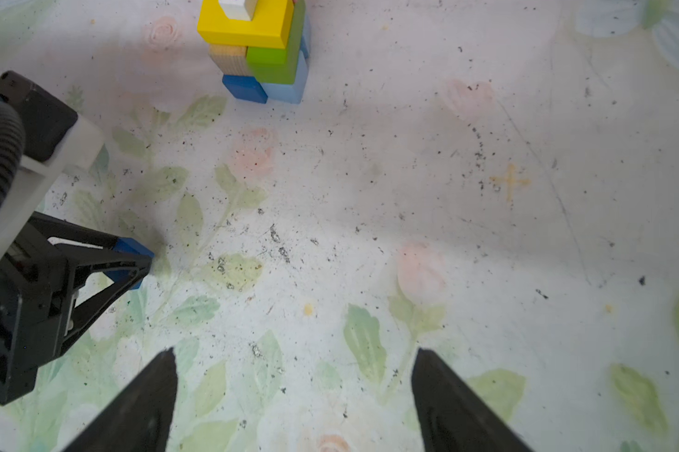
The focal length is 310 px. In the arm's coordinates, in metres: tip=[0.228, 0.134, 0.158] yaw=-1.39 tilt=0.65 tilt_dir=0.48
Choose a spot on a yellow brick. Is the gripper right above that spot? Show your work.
Yellow brick: at (264, 31)
Going straight down, the gripper lands at: (335, 290)
Error right in the picture ≈ -0.034 m
Error up in the picture ≈ 0.160 m
Picture right, in the arm's axes = (cos(yaw), sin(yaw)) = (cos(-1.39), sin(-1.39)) = (0.180, -0.984)
Picture up, in the arm's axes = (-sin(yaw), cos(yaw)) = (0.984, 0.180)
Move = error right × picture right + error up × picture up = -0.034 × (0.180, -0.984) + 0.160 × (0.984, 0.180) = (0.151, 0.062) m
Target = tip + move = (0.228, 0.134) + (0.151, 0.062) = (0.379, 0.196) m
Distance to move = √(0.151² + 0.062²) = 0.163 m
Lined up (within 0.02 m)? 0.163 ≥ 0.02, so no
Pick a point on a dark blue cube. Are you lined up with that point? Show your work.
Dark blue cube: at (243, 87)
Going straight down, the gripper lands at: (335, 290)
Error right in the picture ≈ -0.067 m
Error up in the picture ≈ 0.151 m
Picture right, in the arm's axes = (cos(yaw), sin(yaw)) = (cos(-1.39), sin(-1.39)) = (0.180, -0.984)
Picture up, in the arm's axes = (-sin(yaw), cos(yaw)) = (0.984, 0.180)
Move = error right × picture right + error up × picture up = -0.067 × (0.180, -0.984) + 0.151 × (0.984, 0.180) = (0.137, 0.093) m
Target = tip + move = (0.228, 0.134) + (0.137, 0.093) = (0.365, 0.227) m
Distance to move = √(0.137² + 0.093²) = 0.166 m
Lined up (within 0.02 m)? 0.166 ≥ 0.02, so no
